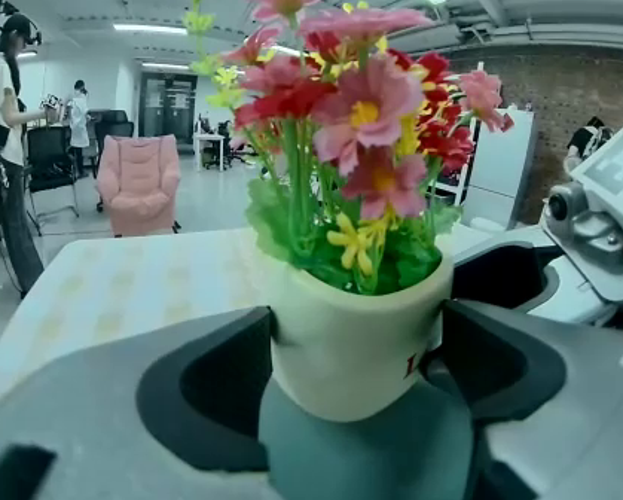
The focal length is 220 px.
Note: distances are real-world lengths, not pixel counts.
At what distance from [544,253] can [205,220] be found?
8.580 ft

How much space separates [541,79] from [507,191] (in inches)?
56.46

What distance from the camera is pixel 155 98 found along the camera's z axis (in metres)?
4.373

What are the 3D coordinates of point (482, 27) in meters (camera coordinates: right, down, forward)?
(1.763, -2.313, 1.179)

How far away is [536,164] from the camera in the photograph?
5.077 feet

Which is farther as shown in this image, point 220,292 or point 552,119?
point 552,119

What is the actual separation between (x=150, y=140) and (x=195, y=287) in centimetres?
213.4

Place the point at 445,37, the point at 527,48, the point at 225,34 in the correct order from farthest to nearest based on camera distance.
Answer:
the point at 225,34
the point at 445,37
the point at 527,48

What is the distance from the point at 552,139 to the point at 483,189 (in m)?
1.028

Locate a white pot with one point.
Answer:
(354,335)

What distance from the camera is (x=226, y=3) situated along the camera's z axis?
2025 millimetres

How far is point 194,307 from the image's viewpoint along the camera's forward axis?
0.227 metres

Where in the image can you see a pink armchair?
(137, 179)

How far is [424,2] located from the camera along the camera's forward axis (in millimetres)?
1321

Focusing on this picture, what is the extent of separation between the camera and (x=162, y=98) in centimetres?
444.3

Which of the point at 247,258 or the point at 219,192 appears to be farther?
the point at 219,192

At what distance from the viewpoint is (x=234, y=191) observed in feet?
11.304

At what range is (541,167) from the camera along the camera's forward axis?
150.3 centimetres

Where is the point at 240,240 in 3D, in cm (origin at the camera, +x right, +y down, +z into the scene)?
(-11.5, -1.3, 36.6)
